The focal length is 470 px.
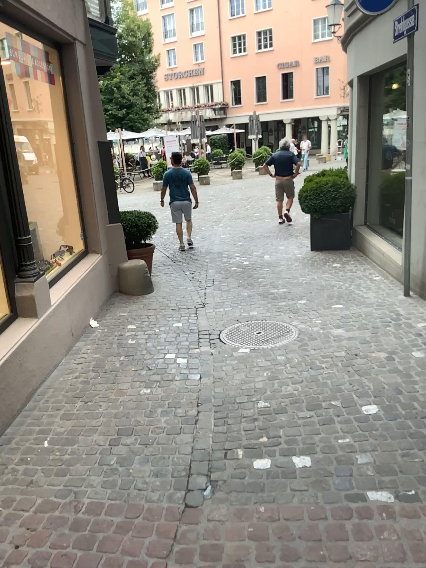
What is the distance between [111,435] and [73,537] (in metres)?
0.83

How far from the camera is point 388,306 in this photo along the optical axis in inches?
188

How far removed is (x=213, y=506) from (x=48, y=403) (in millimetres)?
1516

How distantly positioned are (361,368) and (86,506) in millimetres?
2142

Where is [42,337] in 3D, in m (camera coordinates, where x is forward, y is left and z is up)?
(3.51, 1.27, -0.44)

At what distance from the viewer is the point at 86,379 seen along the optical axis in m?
3.61

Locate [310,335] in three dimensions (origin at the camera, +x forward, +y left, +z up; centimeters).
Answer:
(427, -89, -52)

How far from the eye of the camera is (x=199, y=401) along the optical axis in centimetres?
324

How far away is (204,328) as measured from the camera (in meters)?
4.64

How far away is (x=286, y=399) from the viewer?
3.16 metres

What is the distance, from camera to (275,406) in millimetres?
3094

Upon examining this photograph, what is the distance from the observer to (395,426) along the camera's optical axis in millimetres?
2721

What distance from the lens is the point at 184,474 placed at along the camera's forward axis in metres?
2.48

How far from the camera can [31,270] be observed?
147 inches

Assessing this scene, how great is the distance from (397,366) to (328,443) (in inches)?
43.8

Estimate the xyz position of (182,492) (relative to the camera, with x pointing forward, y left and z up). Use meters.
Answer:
(2.34, 0.15, -1.07)

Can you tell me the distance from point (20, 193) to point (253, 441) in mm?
2474

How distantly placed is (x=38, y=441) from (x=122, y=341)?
161cm
